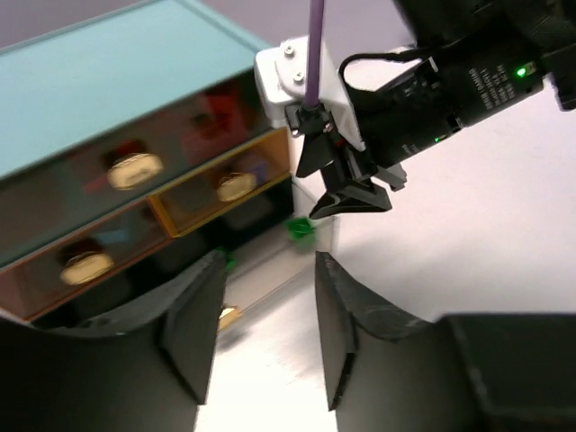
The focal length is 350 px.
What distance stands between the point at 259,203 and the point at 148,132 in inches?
8.68

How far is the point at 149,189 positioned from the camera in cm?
33.2

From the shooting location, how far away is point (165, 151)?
317 mm

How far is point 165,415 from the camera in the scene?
0.080m

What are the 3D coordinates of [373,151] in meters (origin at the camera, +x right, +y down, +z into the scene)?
(0.067, -0.050, 0.258)

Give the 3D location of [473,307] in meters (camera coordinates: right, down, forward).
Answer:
(0.217, 0.099, 0.395)

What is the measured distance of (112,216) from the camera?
1.069 feet

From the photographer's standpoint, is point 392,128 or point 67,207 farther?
point 67,207

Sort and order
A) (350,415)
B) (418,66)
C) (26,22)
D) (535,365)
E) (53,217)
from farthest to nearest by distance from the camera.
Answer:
(26,22) → (53,217) → (418,66) → (350,415) → (535,365)

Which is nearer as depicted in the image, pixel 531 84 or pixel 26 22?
pixel 531 84

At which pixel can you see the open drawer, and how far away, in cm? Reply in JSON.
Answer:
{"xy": [262, 277], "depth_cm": 44.6}

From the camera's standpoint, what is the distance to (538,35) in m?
0.190

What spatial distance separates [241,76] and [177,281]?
254mm

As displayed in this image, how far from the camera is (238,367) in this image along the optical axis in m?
0.379

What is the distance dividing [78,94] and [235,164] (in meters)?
0.157

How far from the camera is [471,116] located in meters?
0.233

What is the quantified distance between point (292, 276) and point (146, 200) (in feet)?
0.657

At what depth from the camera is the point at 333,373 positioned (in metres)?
0.099
